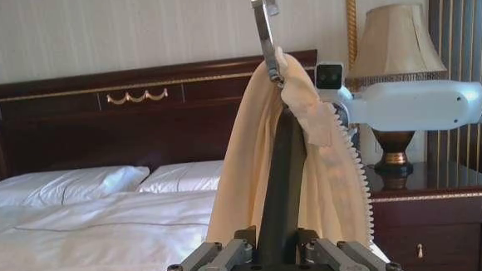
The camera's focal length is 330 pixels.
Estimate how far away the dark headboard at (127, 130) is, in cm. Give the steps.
True size ≈ 51.4 cm
Edges: (121, 71), (131, 164)
Size in pixels = √((131 − 121)² + (164 − 71)²) = 94 px
Distance = focal length × true size ÷ size in pixels = 330 × 51.4 ÷ 94 = 180.4 cm
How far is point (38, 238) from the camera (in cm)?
93.8
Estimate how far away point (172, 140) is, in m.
1.821
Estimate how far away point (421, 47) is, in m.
1.348
